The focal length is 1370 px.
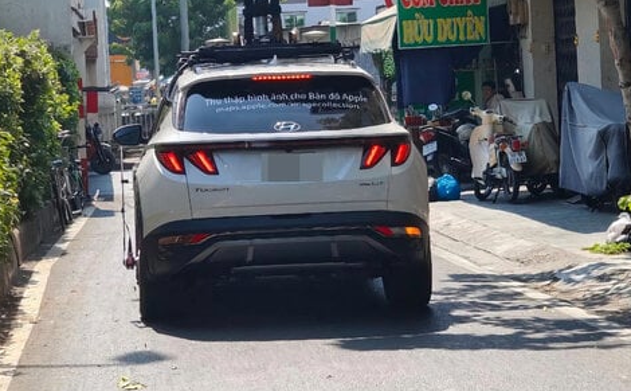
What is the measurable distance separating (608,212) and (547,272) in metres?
4.15

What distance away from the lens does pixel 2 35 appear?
61.9 feet

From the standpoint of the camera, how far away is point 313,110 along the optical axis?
31.0 ft

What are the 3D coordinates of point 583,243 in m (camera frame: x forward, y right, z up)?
(13.61, 2.66, -0.48)

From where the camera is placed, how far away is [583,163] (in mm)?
15925

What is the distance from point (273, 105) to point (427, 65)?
14770 millimetres

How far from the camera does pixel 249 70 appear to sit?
968cm

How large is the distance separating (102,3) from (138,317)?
49.4 metres

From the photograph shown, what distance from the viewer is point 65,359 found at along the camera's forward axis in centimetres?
869

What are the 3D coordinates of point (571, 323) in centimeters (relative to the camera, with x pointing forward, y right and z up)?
(949, 177, -88)

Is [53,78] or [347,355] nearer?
[347,355]

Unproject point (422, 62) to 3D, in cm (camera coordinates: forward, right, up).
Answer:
(2392, 187, 232)

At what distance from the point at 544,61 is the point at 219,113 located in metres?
12.7

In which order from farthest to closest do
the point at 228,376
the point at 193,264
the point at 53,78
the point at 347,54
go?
1. the point at 53,78
2. the point at 347,54
3. the point at 193,264
4. the point at 228,376

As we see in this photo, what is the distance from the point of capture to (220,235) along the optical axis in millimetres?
9107

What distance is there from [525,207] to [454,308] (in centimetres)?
775

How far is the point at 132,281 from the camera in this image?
495 inches

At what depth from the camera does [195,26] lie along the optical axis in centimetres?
6310

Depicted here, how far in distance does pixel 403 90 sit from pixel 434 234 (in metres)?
7.44

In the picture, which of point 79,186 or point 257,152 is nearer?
point 257,152

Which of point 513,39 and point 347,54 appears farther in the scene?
point 513,39

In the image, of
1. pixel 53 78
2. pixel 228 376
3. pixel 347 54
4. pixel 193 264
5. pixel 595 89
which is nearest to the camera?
pixel 228 376

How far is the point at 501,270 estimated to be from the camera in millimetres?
13075
